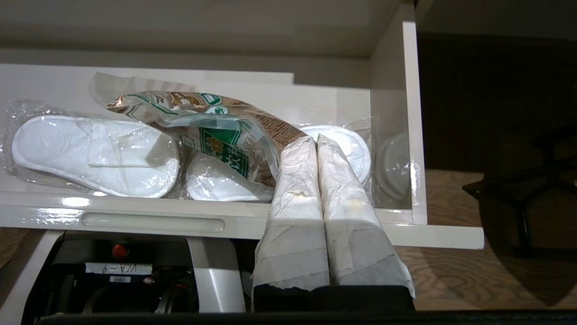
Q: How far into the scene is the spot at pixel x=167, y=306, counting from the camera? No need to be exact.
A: 0.56 m.
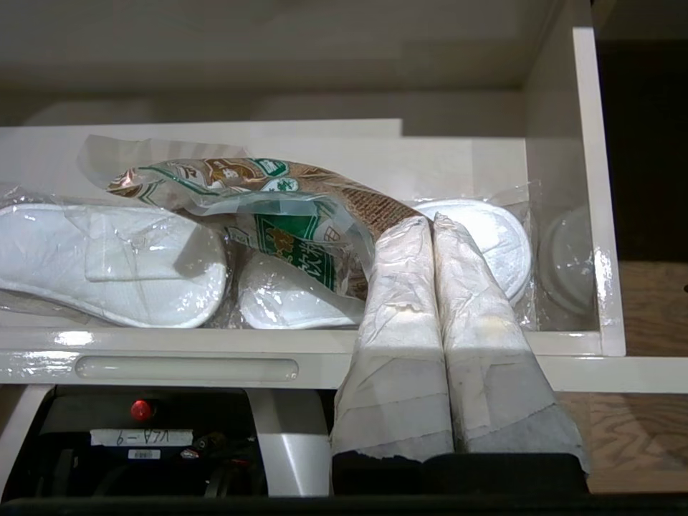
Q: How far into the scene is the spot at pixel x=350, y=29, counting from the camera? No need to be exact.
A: 0.40 m.
